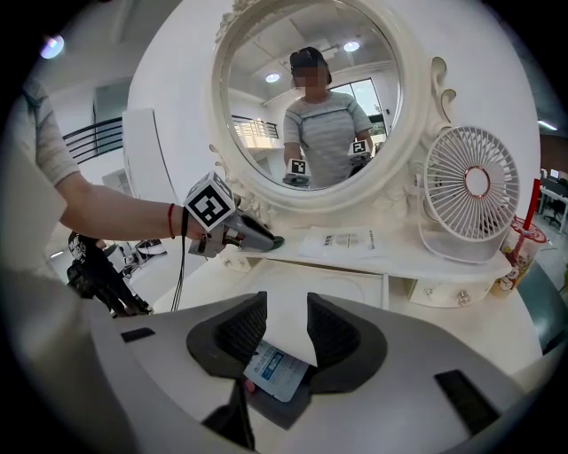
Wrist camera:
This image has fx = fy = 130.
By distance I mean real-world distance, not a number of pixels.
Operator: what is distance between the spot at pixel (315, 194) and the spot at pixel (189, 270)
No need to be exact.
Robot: Around 45 in.
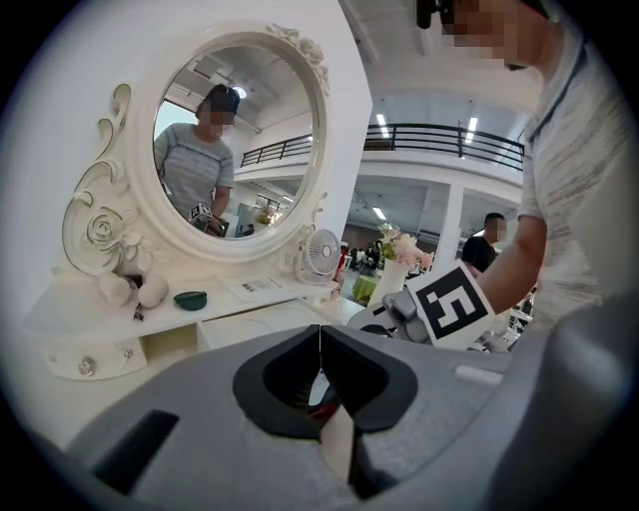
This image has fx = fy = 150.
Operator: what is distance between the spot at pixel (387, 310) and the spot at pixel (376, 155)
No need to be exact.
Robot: Around 121 in.
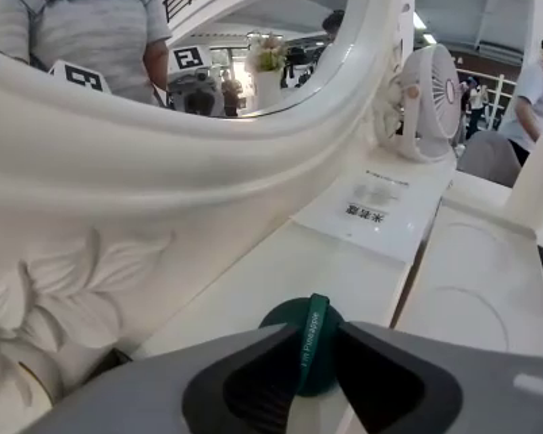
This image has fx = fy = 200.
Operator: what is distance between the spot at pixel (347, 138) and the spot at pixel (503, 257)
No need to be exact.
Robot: Around 9 in.
